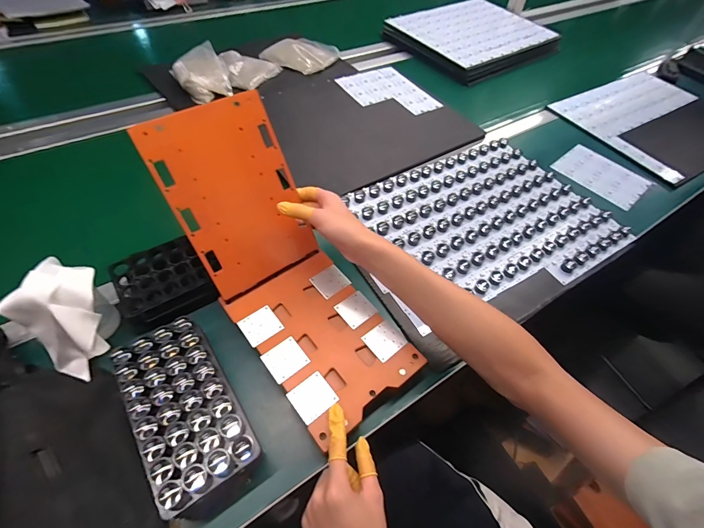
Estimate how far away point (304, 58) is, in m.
0.951
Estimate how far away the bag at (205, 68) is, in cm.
84.4
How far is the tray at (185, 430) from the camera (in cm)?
39.8
